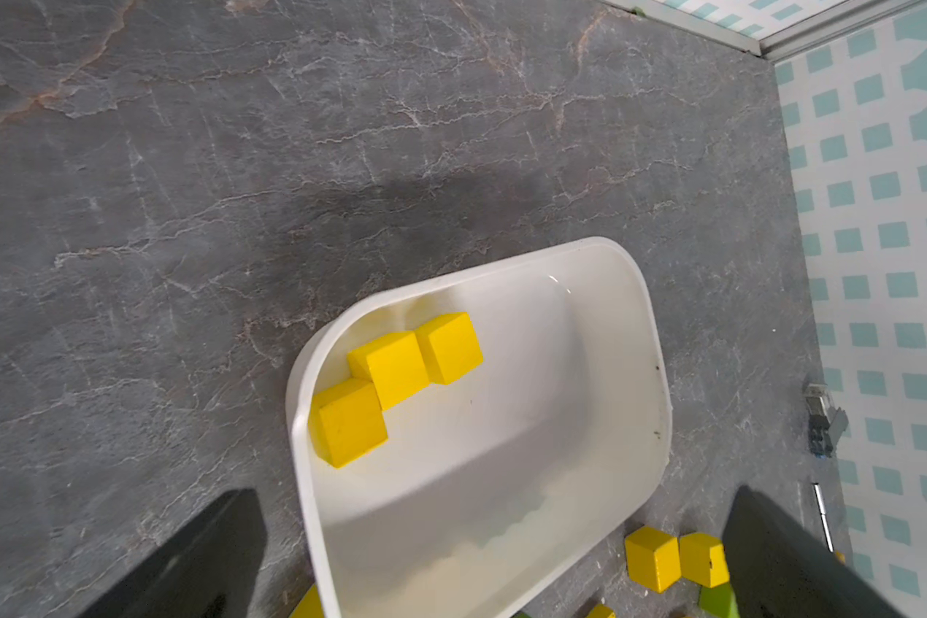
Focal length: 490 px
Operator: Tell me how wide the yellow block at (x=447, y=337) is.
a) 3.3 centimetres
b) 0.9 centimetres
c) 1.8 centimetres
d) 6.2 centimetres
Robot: a) 3.3 centimetres
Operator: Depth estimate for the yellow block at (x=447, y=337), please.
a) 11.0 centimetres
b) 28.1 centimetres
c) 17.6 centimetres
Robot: b) 28.1 centimetres
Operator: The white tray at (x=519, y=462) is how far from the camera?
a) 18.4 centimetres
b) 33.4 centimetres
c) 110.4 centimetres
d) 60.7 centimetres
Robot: b) 33.4 centimetres
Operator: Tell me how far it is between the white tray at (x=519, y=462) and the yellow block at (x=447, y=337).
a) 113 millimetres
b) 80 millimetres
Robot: a) 113 millimetres
